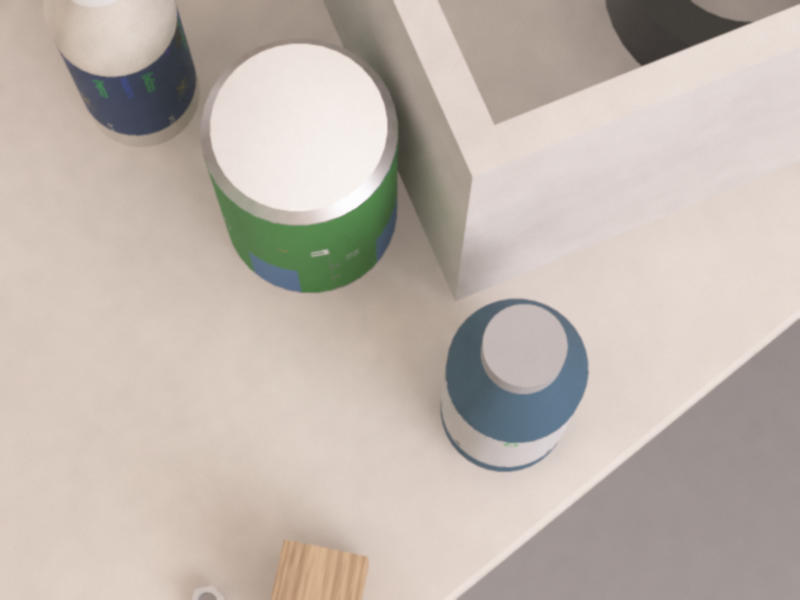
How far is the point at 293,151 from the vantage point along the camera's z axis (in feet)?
2.122

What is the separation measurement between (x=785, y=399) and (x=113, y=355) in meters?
1.068

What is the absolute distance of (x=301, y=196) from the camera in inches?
25.30

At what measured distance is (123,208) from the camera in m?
0.756

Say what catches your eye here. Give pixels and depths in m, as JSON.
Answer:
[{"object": "bottle", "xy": [512, 384], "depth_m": 0.613}]

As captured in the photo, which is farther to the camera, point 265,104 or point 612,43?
point 612,43

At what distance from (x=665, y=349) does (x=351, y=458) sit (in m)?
0.141

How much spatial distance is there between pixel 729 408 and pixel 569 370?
107.8 centimetres

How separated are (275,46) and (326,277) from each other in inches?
4.26

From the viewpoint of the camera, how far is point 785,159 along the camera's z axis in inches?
29.43

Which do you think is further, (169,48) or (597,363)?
(597,363)

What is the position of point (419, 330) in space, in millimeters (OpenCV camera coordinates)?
(8, 13, 743)

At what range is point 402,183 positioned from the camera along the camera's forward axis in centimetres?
75.9

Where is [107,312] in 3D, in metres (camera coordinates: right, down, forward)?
(-0.125, 0.005, 0.745)

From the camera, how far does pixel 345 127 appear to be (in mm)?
649

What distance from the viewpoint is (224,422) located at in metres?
0.733

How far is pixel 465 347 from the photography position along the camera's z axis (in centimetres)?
64.3
